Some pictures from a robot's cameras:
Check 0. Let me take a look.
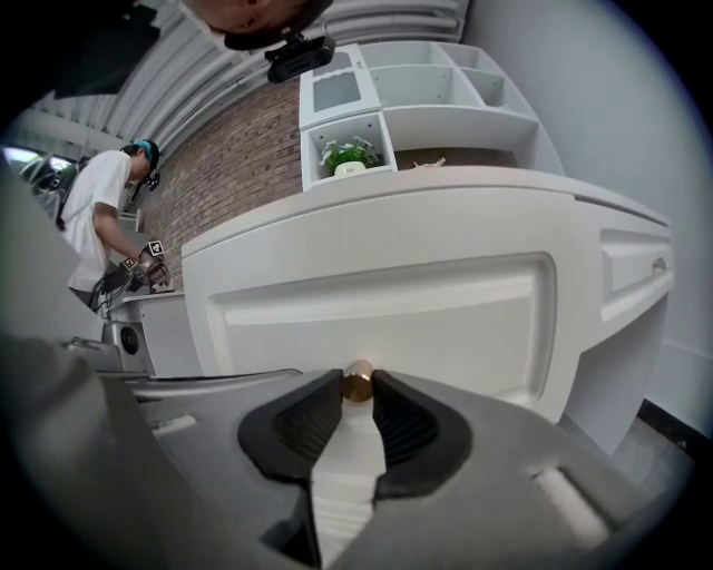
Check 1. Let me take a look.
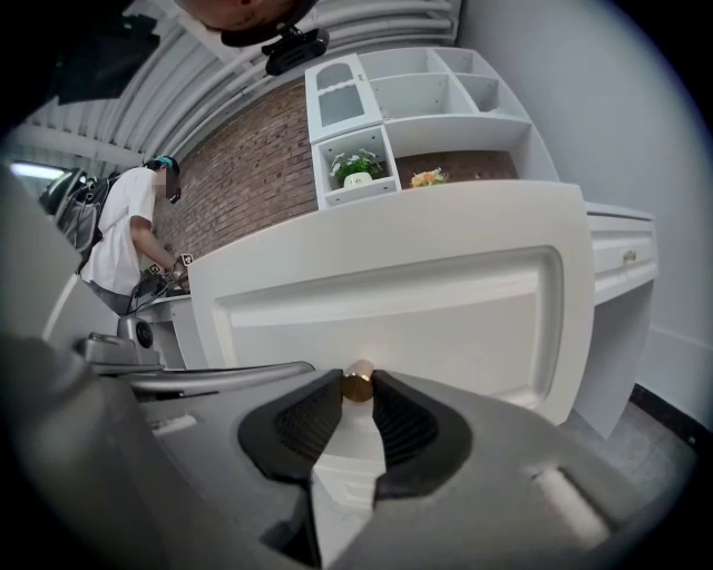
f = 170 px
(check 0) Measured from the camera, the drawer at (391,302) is 0.104 meters away.
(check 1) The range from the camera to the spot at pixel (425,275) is 0.100 meters.
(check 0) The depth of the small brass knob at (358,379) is 0.096 meters.
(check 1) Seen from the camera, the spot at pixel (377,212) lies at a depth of 0.100 meters.
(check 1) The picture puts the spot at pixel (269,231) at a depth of 0.115 meters.
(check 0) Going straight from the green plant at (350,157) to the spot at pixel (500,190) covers 0.565 meters.
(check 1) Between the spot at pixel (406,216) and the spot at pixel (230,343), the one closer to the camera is the spot at pixel (406,216).
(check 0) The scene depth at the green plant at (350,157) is 0.489 meters.
